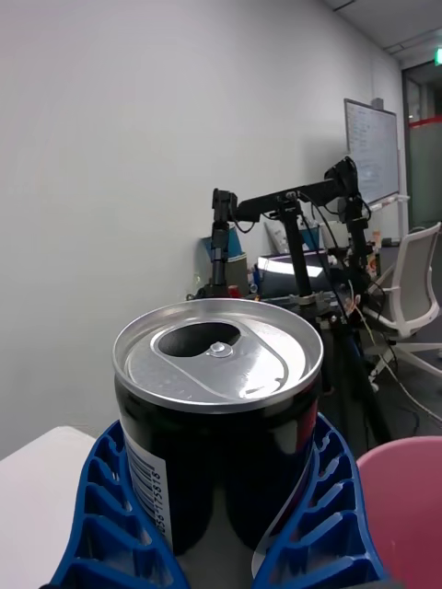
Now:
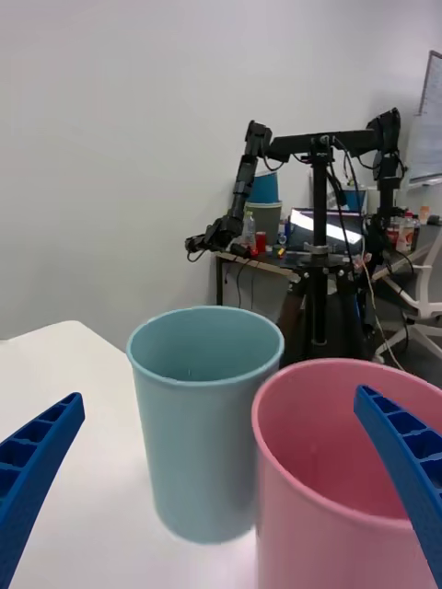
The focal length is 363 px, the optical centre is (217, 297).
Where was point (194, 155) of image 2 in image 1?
[153, 224]
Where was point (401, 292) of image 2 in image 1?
[378, 317]
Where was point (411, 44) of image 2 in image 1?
[325, 96]
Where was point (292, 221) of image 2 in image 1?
[260, 268]
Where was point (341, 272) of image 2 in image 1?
[333, 318]
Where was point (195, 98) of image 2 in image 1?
[145, 171]
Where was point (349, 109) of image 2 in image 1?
[286, 158]
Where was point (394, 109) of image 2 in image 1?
[347, 158]
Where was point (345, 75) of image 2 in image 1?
[276, 129]
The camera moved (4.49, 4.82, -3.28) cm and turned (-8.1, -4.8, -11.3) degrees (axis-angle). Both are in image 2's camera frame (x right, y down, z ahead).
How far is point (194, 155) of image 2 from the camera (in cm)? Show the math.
Match in image 1: (153, 224)
Lens distortion: small
Without the rotation = (153, 224) rotated by (8.1, 4.8, 11.3) degrees = (203, 161)
Parallax in x = 203 - 194 = 9 px, too small to triangulate
Depth ~ 172.6 cm
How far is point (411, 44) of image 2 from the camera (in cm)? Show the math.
Match in image 1: (325, 96)
Lens distortion: too large to triangulate
Depth ~ 298.1 cm
